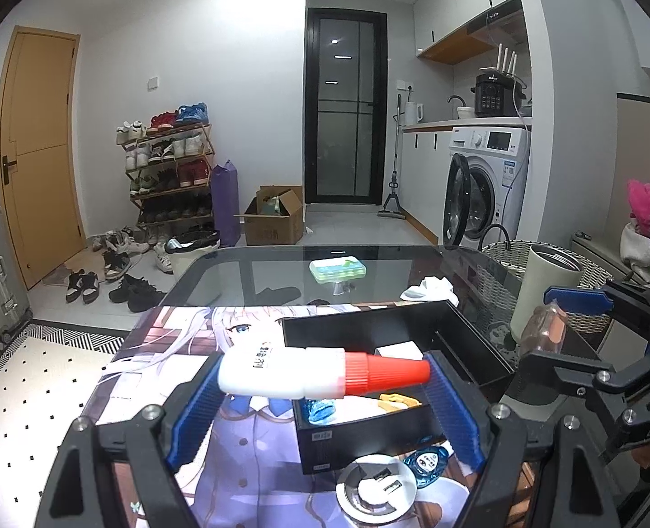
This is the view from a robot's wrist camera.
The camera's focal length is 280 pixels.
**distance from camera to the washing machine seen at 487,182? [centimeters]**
105.5 centimeters, roughly.

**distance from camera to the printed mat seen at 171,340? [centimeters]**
31.2 centimeters, roughly.

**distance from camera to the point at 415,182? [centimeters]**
219.6 centimeters, roughly.

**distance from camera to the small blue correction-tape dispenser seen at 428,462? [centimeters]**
16.1 centimeters, roughly.

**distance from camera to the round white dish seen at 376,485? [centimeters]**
14.8 centimeters, roughly.

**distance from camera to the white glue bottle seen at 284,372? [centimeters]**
9.8 centimeters, roughly.

